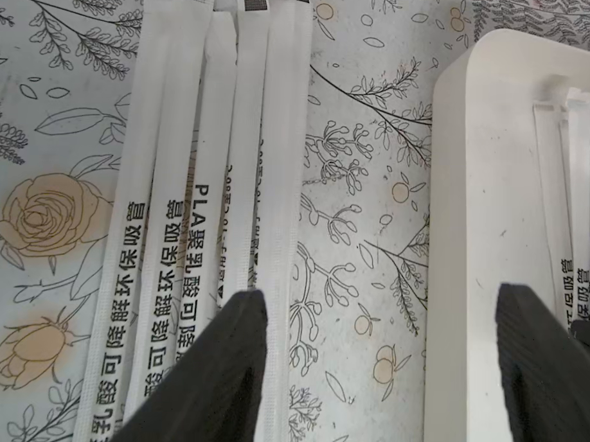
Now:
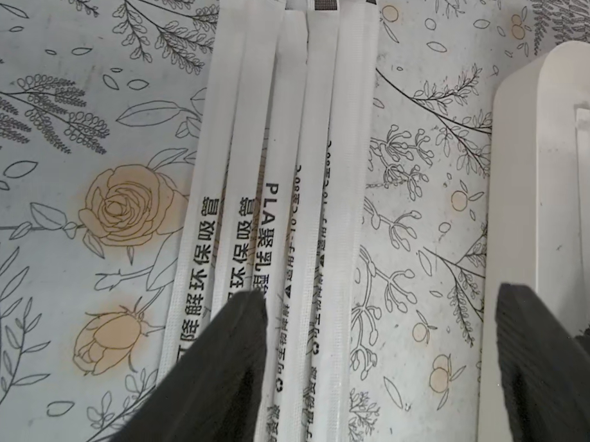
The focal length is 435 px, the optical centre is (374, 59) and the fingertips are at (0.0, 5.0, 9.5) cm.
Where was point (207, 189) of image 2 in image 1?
[133, 194]
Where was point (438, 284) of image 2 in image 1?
[380, 276]
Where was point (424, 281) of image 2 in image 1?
[365, 273]
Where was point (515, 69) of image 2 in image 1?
[452, 60]
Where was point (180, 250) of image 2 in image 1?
[106, 257]
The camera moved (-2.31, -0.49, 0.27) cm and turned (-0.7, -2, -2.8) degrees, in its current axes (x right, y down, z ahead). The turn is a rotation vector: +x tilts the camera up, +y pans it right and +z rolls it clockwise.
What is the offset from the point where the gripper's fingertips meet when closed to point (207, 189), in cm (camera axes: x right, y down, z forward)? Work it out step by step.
Match in image 1: (133, 194)
Lens distortion: small
With the camera's turn undone = (133, 194) rotated by (0.7, 2, 2.8) degrees = (147, 174)
Disparity in x = 147 - 207 = -60 px
Pixels from centre = 147 - 374 = -227 px
Depth = (focal length * move right - pixels from centre * move ahead) / disparity = (435 * (-2.31) - (-227) * 0.27) / (-60) = (-1004.85 - (-61.29)) / (-60) = -943.56 / (-60) = 15.7 cm
Right of the camera: about -6.0 cm
Down from the camera: about 4.4 cm
From the fingertips = (right, down, depth) - fingertips = (-6.0, 4.4, 15.7) - (0.0, 5.0, 9.5) = (-6.0, -0.6, 6.2) cm
Between the fingers? no
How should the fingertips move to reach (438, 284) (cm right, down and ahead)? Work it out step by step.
Match in image 1: (380, 276)
Lens distortion: small
With the camera's turn undone = (380, 276) rotated by (0.7, 2, 2.8) degrees = (385, 270)
Disparity in x = 385 - 438 = -53 px
Pixels from centre = 385 - 374 = 11 px
Depth = (focal length * move right - pixels from centre * move ahead) / disparity = (435 * (-2.31) - 11 * 0.27) / (-53) = (-1004.85 - 2.97) / (-53) = -1007.82 / (-53) = 19.0 cm
Right of the camera: about 2.8 cm
Down from the camera: about 9.2 cm
From the fingertips = (right, down, depth) - fingertips = (2.8, 9.2, 19.0) - (0.0, 5.0, 9.5) = (2.8, 4.2, 9.5) cm
Between the fingers? no
